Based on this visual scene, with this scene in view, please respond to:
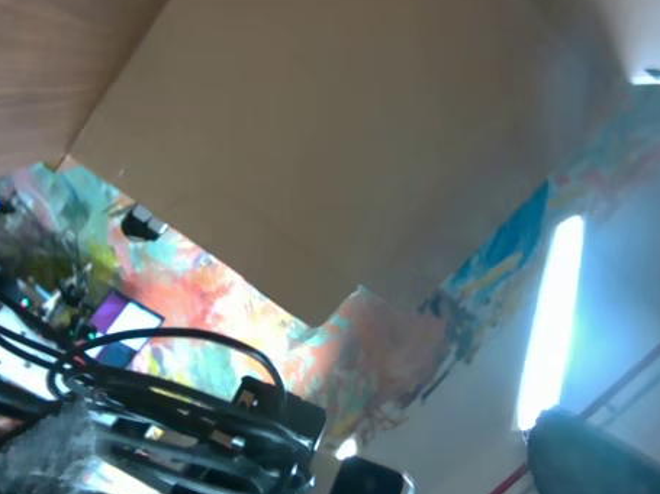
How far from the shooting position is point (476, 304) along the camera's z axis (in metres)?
2.615

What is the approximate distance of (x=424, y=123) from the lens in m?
0.916

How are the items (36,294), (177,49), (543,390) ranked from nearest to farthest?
(177,49), (543,390), (36,294)

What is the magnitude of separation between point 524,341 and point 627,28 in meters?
2.211

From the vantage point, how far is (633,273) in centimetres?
251.7

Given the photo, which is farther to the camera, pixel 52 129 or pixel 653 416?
pixel 653 416

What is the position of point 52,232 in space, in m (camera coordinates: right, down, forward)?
(-1.434, -0.075, 2.383)

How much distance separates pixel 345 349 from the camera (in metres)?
2.685

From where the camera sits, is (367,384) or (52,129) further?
(367,384)

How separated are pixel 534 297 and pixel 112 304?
225.4 cm

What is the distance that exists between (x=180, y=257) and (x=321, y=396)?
1.144 metres

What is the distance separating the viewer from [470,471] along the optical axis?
2875 millimetres

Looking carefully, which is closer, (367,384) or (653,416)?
(653,416)

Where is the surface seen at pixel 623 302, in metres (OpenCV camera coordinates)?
(1.573, 0.297, 2.548)

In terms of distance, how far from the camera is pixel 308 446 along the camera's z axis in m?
0.254

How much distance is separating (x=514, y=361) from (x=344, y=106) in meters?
2.278

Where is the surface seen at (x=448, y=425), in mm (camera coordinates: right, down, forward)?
(710, 1069, 2818)

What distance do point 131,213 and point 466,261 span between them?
1001mm

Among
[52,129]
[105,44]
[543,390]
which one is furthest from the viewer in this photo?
[543,390]

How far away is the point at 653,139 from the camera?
7.601ft

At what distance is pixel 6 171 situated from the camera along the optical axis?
72.7 centimetres

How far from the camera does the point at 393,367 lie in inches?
107.01

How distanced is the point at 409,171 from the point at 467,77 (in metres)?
0.203
